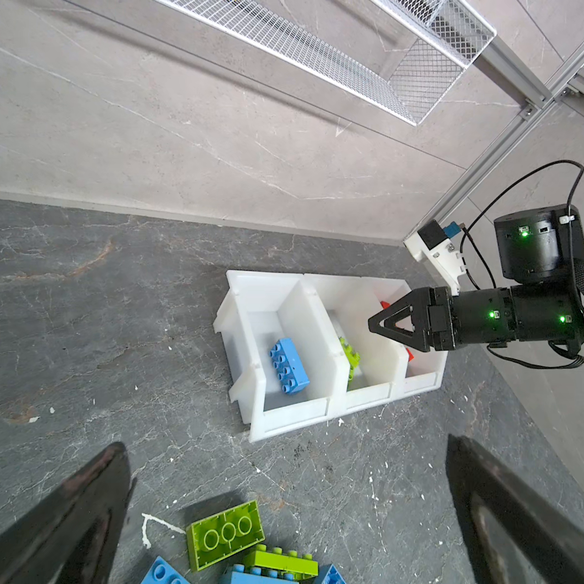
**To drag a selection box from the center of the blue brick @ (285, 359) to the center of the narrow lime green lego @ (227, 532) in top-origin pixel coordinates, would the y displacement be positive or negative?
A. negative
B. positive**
B

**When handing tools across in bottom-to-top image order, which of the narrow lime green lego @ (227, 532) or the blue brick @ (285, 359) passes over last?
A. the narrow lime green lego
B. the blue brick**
B

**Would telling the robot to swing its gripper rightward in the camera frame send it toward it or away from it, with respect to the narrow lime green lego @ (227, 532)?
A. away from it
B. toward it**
A

